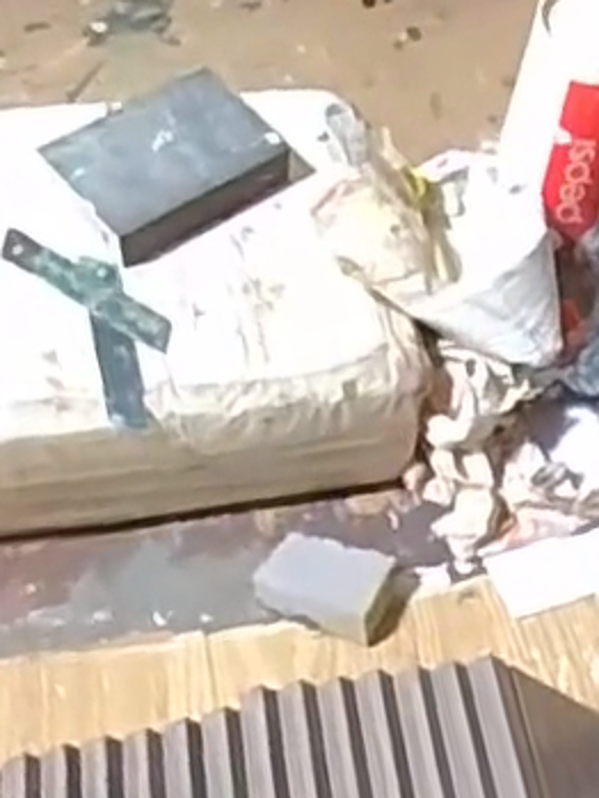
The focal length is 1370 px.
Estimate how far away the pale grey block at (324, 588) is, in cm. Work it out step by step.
Endpoints: (251, 577), (378, 619)
Real size ≈ 6.3 cm
Size in the image = √((378 - 251)² + (619 - 577)²) = 134 px
Distance = focal length × real size / size in the image = 1370 × 6.3 / 134 = 64.4 cm
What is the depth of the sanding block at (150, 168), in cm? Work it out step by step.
Endpoints: (92, 208), (260, 115)
Real size ≈ 9.3 cm
Size in the image = √((260 - 92)² + (208 - 115)²) = 192 px
Distance = focal length × real size / size in the image = 1370 × 9.3 / 192 = 66.4 cm
